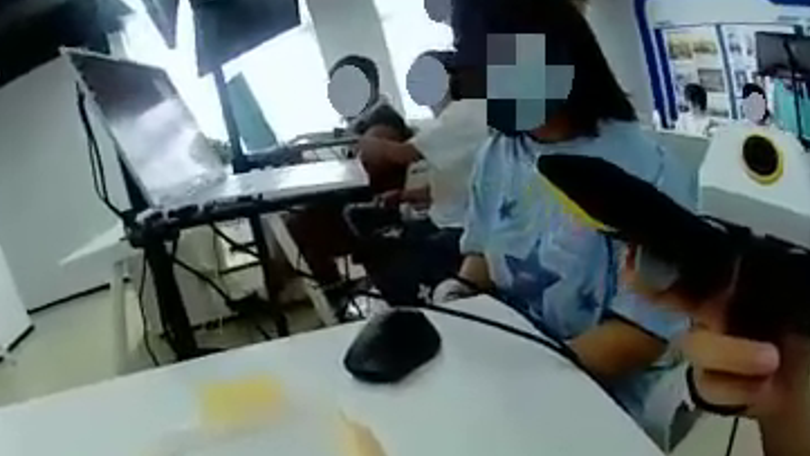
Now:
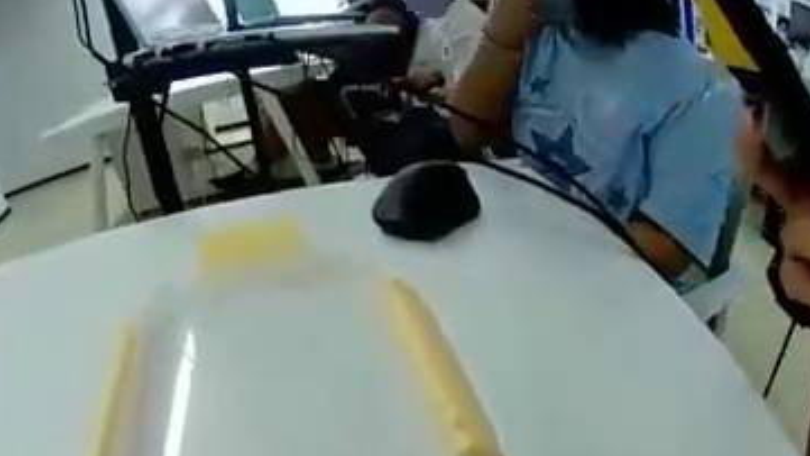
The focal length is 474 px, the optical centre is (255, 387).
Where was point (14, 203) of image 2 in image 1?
[37, 320]
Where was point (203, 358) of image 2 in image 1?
out of view
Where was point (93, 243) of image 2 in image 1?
[110, 387]
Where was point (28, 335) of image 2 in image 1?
out of view
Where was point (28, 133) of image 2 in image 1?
[48, 255]
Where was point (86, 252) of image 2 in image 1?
[110, 394]
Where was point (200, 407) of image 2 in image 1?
out of view
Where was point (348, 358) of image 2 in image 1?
out of view
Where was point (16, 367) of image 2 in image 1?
out of view
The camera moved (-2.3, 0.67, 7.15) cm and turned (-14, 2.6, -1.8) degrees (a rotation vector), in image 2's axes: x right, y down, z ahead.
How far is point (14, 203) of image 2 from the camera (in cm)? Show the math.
Same point in image 1: (37, 320)
Lens distortion: too large to triangulate
Depth ≈ 395.3 cm
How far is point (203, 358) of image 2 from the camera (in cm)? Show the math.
Same point in image 1: out of view, so can't triangulate
Depth ≈ 24.5 cm
